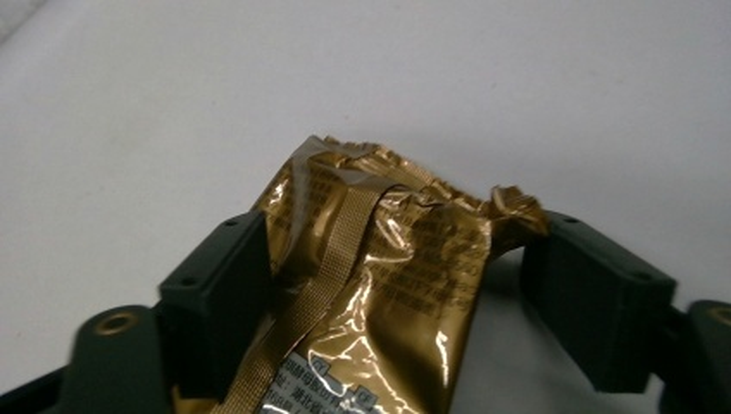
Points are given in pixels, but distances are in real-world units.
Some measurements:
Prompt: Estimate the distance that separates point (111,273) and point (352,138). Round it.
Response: 11 cm.

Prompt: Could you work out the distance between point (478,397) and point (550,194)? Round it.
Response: 6 cm.

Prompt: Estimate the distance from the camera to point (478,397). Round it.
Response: 10 cm.

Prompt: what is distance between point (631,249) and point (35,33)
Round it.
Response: 36 cm.

